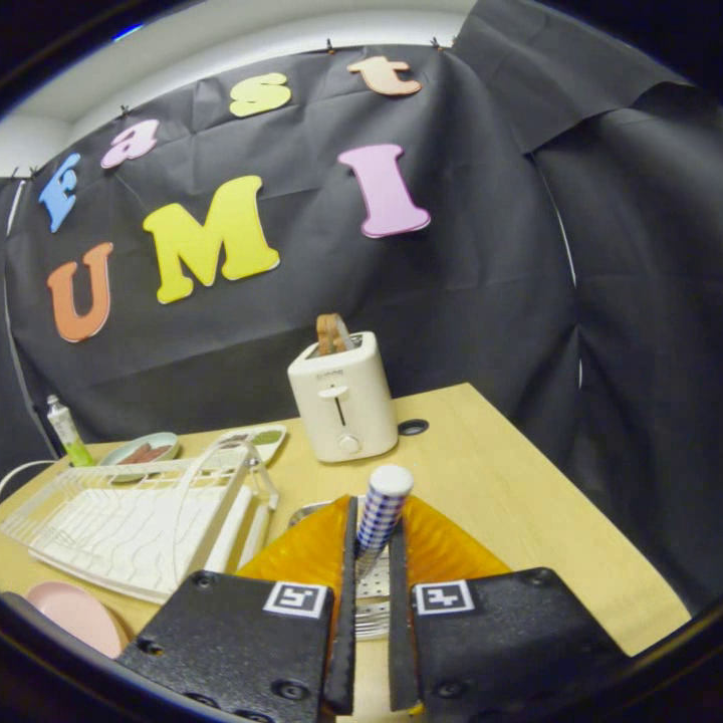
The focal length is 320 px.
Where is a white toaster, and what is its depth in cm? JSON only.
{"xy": [336, 380], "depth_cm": 38.0}
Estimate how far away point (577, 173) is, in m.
0.460
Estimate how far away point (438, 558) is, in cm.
8.5
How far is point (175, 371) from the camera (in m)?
0.703
